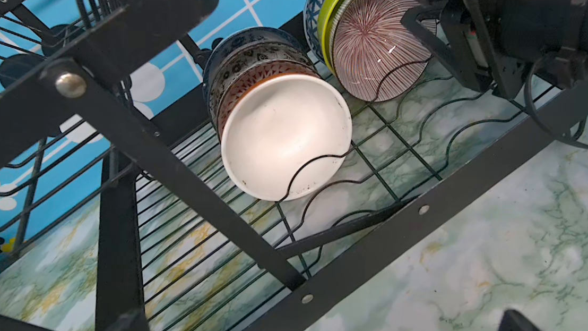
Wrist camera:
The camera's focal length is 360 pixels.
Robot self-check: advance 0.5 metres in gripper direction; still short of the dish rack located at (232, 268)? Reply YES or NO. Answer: NO
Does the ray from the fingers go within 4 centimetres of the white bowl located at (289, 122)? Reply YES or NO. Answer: NO
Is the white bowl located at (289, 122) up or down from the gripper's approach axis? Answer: down
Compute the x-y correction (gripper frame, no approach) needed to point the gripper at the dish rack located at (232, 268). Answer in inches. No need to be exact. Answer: left 3 inches / down 7 inches
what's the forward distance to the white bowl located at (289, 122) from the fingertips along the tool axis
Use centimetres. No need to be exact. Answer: 26 centimetres
